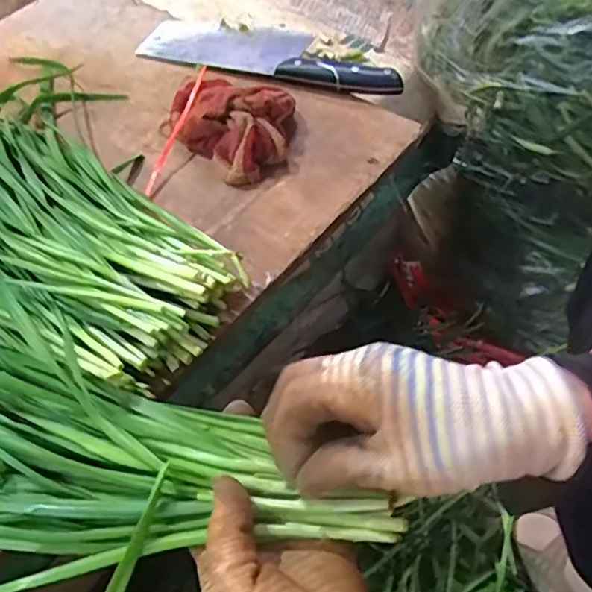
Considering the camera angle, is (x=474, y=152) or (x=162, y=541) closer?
(x=162, y=541)

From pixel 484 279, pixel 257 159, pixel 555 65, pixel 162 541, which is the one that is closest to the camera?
pixel 162 541

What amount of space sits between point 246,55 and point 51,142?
0.717ft

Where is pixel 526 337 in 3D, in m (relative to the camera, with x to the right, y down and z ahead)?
(0.314, 0.057, 0.805)

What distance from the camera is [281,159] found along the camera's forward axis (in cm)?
50.4

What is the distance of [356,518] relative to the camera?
1.015 ft

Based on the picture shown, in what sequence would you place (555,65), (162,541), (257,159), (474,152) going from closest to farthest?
(162,541), (257,159), (555,65), (474,152)

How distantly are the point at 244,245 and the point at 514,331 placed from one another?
0.491 metres

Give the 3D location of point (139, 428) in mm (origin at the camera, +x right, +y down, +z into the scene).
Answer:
(-92, 78, 349)

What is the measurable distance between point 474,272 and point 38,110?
0.577 metres

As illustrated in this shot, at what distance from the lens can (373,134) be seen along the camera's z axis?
538mm

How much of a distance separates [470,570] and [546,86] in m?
0.518

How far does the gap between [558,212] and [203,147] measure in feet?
1.453

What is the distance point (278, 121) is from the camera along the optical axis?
523 mm

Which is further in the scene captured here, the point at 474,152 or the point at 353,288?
the point at 353,288

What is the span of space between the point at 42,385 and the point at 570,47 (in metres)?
0.575

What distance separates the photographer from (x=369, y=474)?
0.282 meters

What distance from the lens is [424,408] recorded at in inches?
10.52

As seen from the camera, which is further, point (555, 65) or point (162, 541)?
point (555, 65)

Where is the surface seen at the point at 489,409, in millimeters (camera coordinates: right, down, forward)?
(88, 52, 268)

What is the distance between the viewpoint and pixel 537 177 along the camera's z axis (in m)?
0.674

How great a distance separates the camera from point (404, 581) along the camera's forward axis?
1.958 ft

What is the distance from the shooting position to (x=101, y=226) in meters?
0.436
